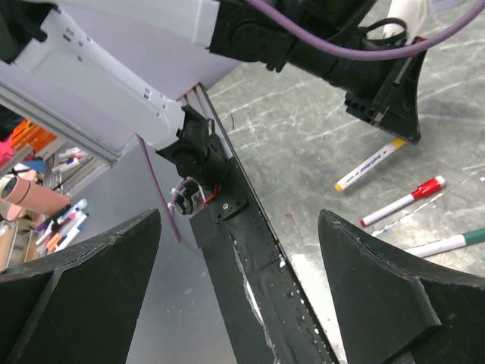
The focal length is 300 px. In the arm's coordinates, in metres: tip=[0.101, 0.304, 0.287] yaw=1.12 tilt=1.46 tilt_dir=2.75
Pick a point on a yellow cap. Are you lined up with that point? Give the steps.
Yellow cap: at (398, 143)
Where the gripper would land if it went straight down: (361, 305)
Gap right in the image ≈ 0.091 m
Gap up in the image ≈ 0.195 m
Image right, in the arm's axes = (cos(yaw), sin(yaw)) = (cos(1.12), sin(1.12)) = (0.436, 0.900)
Image up, in the arm's axes = (-sin(yaw), cos(yaw)) = (-0.900, 0.436)
Move = gap right × image right + gap up × image up = 0.091 × (0.436, 0.900) + 0.195 × (-0.900, 0.436) = (-0.136, 0.167) m
Target = tip + move = (0.101, 0.304) + (-0.136, 0.167) = (-0.035, 0.471) m
Distance to move = √((-0.136)² + 0.167²) = 0.215 m
Lined up (within 0.02 m)? 0.215 ≥ 0.02, so no
